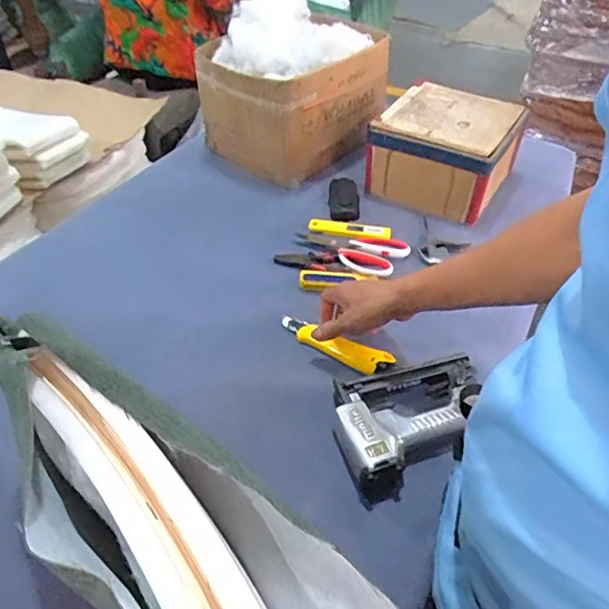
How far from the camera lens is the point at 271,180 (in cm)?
96.8

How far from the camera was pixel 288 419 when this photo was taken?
63.7cm

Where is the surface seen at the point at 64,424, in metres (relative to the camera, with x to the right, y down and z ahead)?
(-0.171, 0.086, 0.374)

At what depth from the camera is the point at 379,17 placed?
8.277ft

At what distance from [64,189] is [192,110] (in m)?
0.671

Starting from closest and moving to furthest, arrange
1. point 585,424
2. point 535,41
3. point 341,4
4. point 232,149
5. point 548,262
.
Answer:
point 585,424, point 548,262, point 232,149, point 535,41, point 341,4

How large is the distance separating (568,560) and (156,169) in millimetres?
925

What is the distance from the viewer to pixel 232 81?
2.939 feet

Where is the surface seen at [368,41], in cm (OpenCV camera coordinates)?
(11.2, -46.2, 92.0)

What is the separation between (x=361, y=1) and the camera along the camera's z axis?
2397 mm

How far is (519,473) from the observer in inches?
12.23

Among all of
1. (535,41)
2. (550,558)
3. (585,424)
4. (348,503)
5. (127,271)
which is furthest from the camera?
(535,41)

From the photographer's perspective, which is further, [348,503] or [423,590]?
[348,503]

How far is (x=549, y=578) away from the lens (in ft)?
0.974

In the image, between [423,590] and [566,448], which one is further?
[423,590]

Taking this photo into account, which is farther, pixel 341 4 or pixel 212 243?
pixel 341 4

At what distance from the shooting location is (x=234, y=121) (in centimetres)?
93.5

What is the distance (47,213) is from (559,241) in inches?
54.90

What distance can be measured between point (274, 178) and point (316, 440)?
53.2 cm

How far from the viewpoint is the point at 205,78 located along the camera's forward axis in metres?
0.927

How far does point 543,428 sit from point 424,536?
278 mm

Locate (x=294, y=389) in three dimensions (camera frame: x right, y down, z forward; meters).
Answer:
(-0.012, 0.108, 0.666)

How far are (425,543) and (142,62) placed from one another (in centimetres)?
183.3
